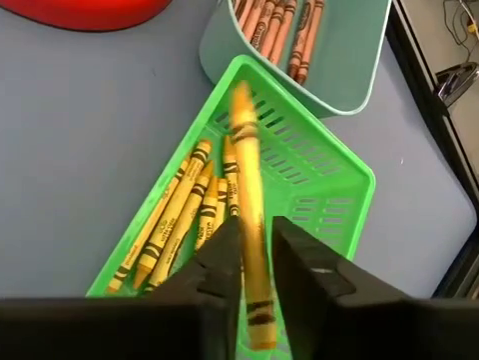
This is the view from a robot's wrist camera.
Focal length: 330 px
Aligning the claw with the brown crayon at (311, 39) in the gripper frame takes 54 millimeters right and 69 millimeters up.
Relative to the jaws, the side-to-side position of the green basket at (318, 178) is 48 millimeters right.
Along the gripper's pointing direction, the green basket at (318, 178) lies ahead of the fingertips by 103 millimeters.
